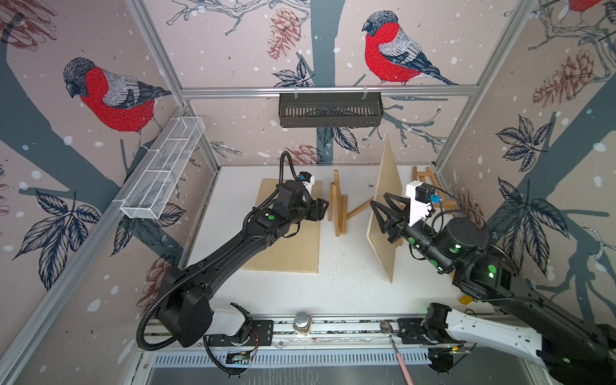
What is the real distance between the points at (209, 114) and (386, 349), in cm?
112.2
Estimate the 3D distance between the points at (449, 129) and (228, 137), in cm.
106.0
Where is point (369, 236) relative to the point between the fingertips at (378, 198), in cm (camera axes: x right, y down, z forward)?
-1.1, 10.5, 5.0
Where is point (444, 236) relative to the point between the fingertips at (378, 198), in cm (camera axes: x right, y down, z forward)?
7.8, 6.0, -15.5
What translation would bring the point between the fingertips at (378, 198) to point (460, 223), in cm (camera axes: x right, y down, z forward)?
10.5, 3.6, -15.9
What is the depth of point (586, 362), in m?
0.403
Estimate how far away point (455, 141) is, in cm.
112.1
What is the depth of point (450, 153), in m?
1.173
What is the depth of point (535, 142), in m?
0.674
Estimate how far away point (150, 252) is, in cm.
81.1
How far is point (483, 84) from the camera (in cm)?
90.5
